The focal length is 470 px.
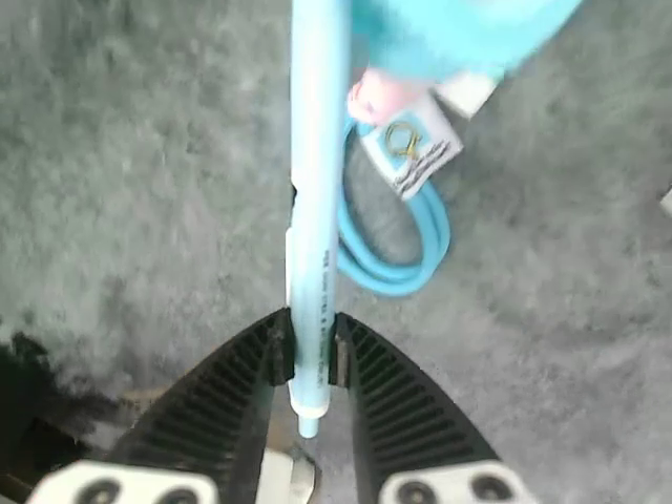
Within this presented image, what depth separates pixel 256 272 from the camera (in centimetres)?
20.2

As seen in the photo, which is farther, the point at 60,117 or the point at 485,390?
the point at 485,390

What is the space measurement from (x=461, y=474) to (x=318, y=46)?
8.2cm

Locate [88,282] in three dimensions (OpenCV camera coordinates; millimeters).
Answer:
(-112, 13, 206)

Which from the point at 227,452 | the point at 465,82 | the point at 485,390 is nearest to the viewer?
the point at 227,452

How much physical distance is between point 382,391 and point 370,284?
0.320 feet

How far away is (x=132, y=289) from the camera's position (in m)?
0.207

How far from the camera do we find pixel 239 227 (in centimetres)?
19.2

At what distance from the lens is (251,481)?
0.294 feet

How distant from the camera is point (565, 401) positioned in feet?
0.758

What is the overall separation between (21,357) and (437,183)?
0.203 m

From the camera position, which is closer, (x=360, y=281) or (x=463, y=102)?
(x=463, y=102)

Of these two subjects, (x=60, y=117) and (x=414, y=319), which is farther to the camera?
(x=414, y=319)

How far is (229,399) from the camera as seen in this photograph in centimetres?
9.5

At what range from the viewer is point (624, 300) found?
20.4 cm

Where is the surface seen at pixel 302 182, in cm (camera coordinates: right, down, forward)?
(-1.0, -1.6, 10.7)

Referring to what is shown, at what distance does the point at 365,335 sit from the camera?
4.83 inches

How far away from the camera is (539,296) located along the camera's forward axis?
0.670 feet

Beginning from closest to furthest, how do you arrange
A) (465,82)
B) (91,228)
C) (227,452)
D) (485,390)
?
(227,452) → (465,82) → (91,228) → (485,390)

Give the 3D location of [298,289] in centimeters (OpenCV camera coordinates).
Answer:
(-1.2, 0.9, 11.9)

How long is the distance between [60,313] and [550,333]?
0.221m

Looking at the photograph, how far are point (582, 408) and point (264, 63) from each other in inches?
8.41

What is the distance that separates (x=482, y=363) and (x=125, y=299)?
0.540 ft
